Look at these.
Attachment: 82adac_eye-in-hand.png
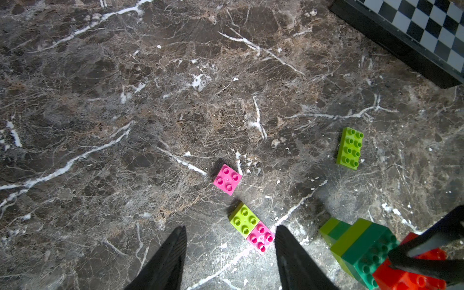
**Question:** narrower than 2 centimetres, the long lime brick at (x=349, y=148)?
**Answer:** No

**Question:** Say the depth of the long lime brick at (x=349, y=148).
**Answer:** 27.8 centimetres

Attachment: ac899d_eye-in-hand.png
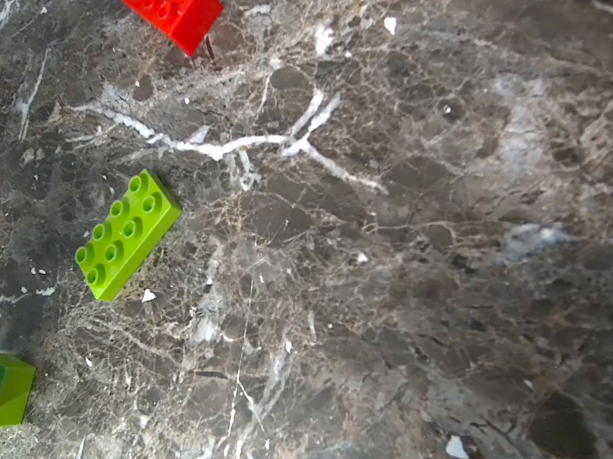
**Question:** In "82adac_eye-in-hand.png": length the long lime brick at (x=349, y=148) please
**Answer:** 6.3 centimetres

